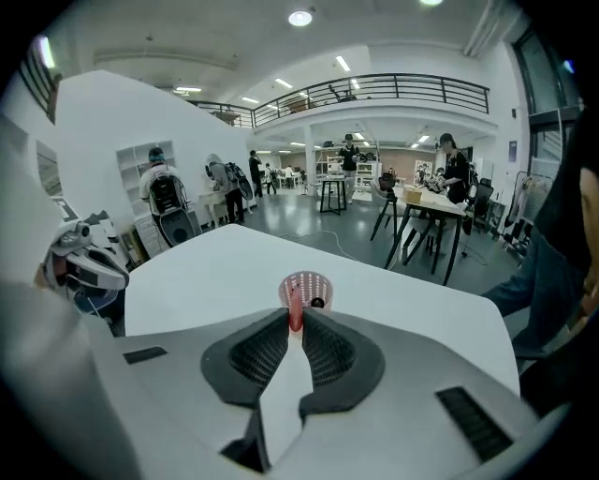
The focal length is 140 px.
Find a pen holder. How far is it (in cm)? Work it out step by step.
Position in the image: (307, 290)
Endpoints: (279, 288), (332, 290)
Apparent size = sqrt((332 - 279)^2 + (290 - 288)^2) = 53 px
Real size: about 8.7 cm
Distance from the camera = focal length * real size / apparent size = 140 * 8.7 / 53 = 23.0 cm
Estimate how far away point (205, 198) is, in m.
2.454
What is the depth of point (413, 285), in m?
0.303
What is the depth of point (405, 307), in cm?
25.4
